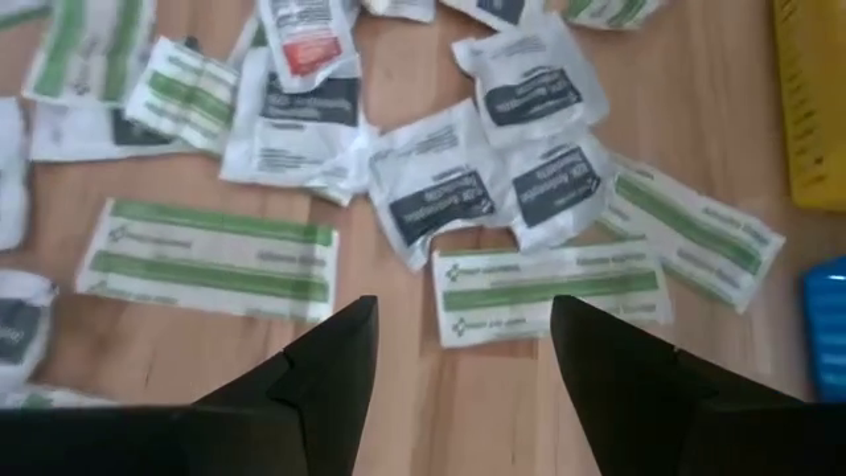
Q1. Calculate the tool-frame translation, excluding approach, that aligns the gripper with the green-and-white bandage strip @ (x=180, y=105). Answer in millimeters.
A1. left by 103, up by 47

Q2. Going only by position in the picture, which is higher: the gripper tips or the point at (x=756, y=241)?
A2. the point at (x=756, y=241)

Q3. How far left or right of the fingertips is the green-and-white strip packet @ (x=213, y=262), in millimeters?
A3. left by 87

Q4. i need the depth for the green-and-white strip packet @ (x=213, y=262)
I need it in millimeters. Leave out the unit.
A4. 149

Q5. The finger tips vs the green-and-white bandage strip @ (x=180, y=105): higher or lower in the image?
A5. lower

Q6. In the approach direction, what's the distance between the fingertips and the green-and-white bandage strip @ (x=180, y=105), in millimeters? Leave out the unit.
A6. 66

